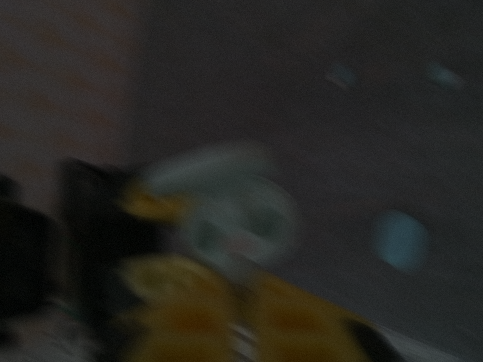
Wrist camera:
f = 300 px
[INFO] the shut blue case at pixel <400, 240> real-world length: 6.0 centimeters
